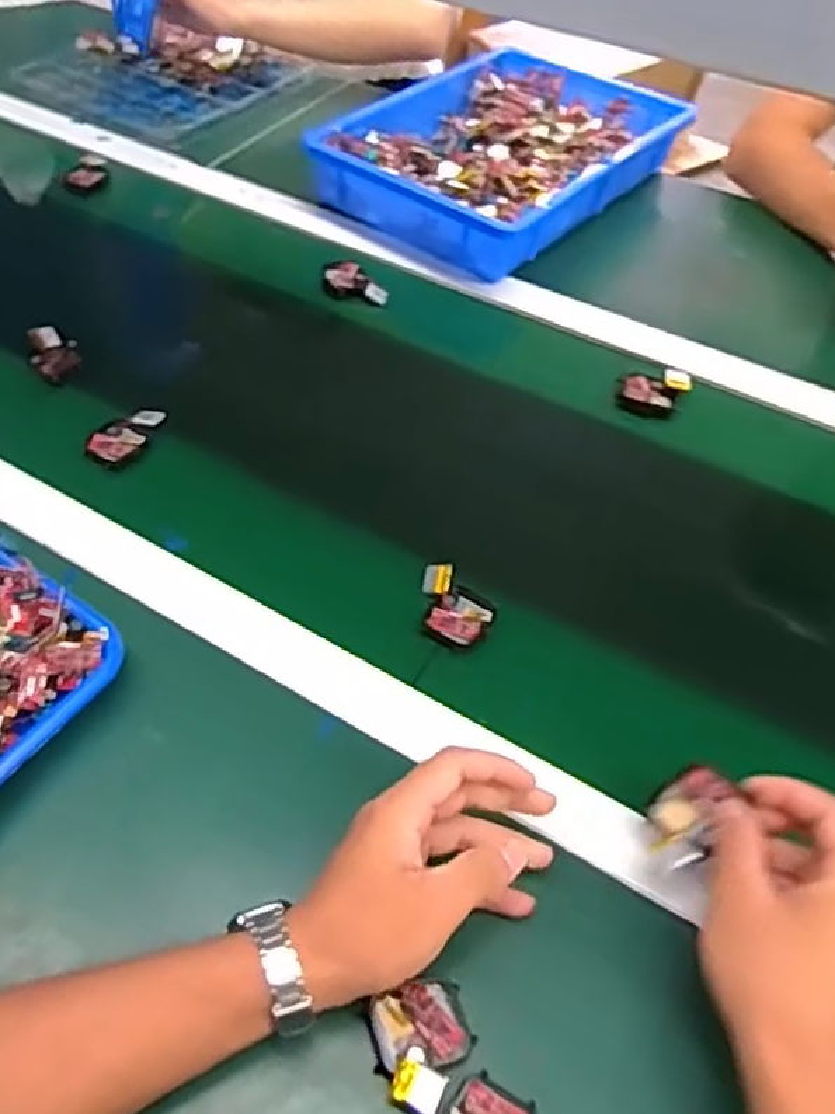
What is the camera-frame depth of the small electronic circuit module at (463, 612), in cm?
57.4
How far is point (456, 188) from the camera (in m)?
0.902
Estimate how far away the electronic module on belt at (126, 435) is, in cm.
67.9
